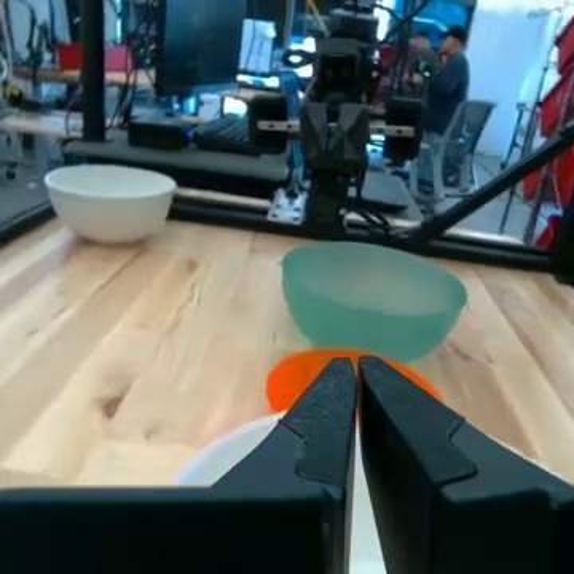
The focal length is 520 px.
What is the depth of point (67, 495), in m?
0.034
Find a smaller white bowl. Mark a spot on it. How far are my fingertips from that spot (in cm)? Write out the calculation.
Where the fingertips would meet: pixel (358, 382), depth ≈ 11.0 cm
Smaller white bowl: pixel (109, 198), depth ≈ 57.4 cm
Ahead = object depth − fingertip depth = 57.4 − 11.0 = 46.4 cm
Right of the fingertips ≈ -23.4 cm
Down from the fingertips ≈ -12.3 cm
Distance = √(ahead² + right² + down²) = √(46.4² + (-23.4)² + (-12.3)²) = 53.4 cm
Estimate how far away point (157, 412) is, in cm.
36.4
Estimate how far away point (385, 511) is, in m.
0.081
